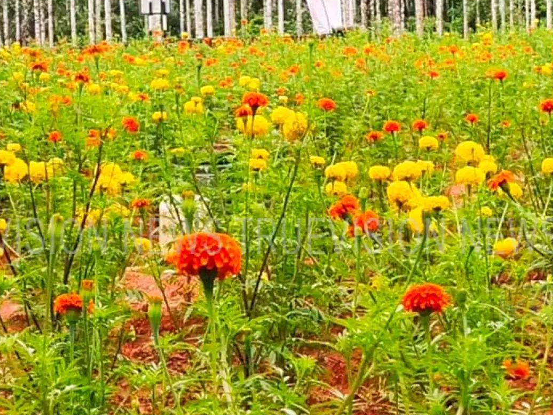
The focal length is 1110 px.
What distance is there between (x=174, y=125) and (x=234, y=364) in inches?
76.8

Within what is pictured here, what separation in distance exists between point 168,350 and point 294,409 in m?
0.33

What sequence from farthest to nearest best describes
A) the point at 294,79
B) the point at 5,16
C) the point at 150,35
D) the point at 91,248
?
the point at 5,16 → the point at 150,35 → the point at 294,79 → the point at 91,248

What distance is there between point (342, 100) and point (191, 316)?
2.88 m

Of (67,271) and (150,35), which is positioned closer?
(67,271)

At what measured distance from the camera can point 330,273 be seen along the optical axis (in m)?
3.39

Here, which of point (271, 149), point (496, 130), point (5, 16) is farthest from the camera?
point (5, 16)

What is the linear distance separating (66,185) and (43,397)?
158 centimetres

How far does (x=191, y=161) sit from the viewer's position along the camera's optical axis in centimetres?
356

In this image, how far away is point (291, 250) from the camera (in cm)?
318

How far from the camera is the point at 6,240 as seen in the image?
12.8 ft

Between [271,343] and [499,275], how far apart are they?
1231 millimetres

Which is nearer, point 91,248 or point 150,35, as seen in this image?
point 91,248

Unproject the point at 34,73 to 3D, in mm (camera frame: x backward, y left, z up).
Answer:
(-6335, 1383, 766)

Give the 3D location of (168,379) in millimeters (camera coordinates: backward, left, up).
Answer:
(-1942, 190, -302)

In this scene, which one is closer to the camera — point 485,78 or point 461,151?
point 461,151

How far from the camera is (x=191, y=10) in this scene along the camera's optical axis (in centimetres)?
3543

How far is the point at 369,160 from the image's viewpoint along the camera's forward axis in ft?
17.0

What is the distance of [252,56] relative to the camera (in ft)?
29.8

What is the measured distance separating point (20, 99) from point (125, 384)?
297cm

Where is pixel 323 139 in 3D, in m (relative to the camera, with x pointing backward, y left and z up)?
(-4.88, -0.20, 0.30)

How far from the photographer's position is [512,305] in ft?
9.96

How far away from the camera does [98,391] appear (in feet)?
7.11
